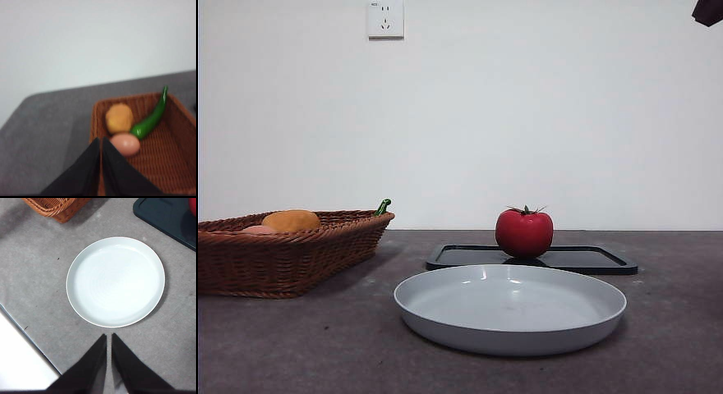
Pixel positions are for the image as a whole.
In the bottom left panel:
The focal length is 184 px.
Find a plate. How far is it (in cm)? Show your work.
Pixel: (115, 281)
Edges: (66, 282), (164, 282)
Apparent size = 164 - 66 = 98 px
Actual size ≈ 18.6 cm
Depth = focal length · actual size / apparent size = 184 · 18.6 / 98 = 34.9 cm
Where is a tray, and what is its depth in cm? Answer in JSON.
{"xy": [170, 222], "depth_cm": 38.0}
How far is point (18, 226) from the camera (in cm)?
45.8
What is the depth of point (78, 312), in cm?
33.8
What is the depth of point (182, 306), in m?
0.323
